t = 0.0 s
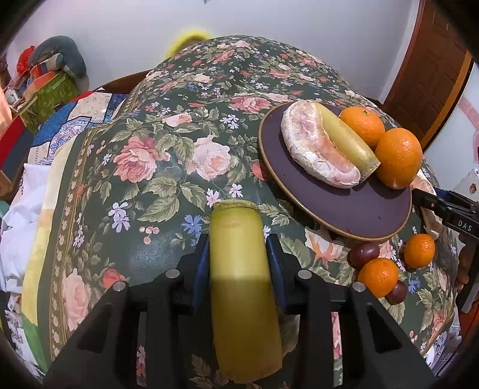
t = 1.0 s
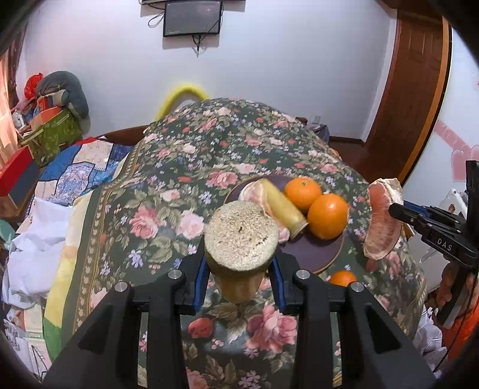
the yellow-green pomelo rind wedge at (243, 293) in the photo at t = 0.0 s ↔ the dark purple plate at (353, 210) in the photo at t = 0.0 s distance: 0.13 m
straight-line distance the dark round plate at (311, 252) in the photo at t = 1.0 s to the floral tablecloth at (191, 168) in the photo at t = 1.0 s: 0.30 m
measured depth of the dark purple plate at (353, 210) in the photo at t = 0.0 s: 0.15 m
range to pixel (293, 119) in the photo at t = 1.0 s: 0.65 m
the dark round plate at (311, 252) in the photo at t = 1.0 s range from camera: 0.24 m
